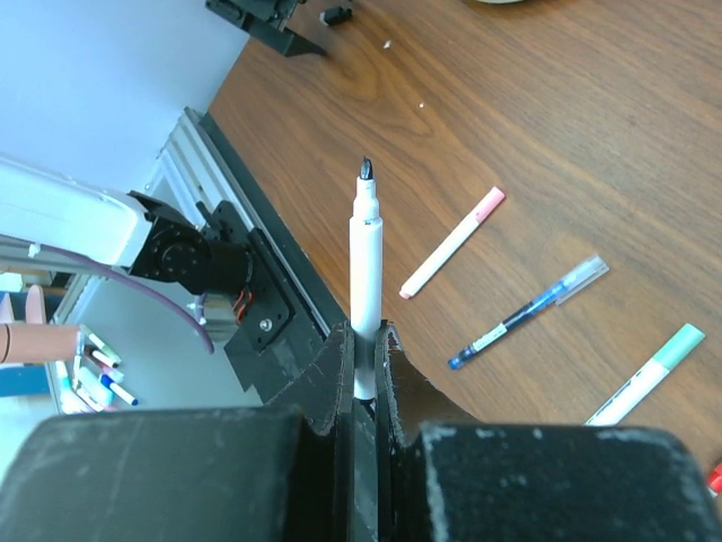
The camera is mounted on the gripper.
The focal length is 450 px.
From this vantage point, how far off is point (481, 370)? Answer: 35.6 centimeters.
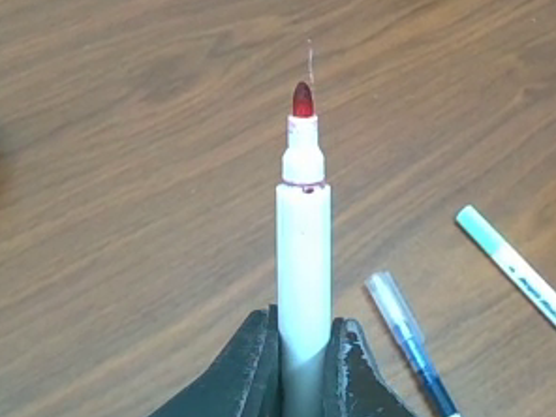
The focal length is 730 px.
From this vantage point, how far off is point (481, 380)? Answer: 37.9 centimeters.
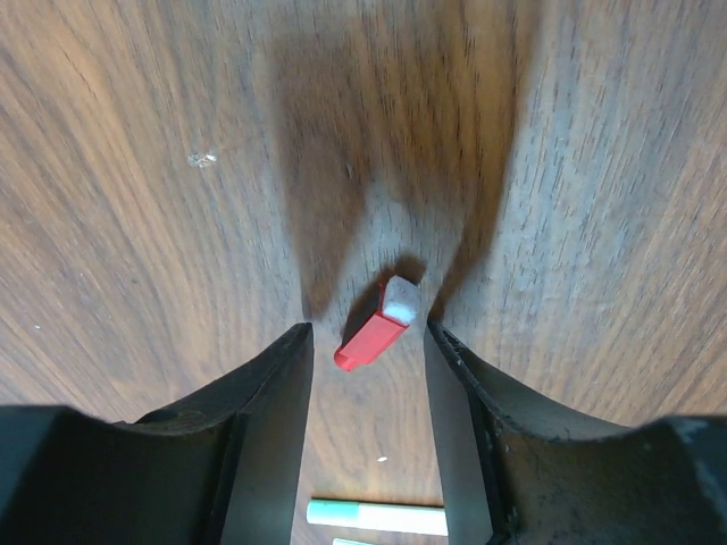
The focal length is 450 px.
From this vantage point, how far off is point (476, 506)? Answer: 8.0 centimeters.
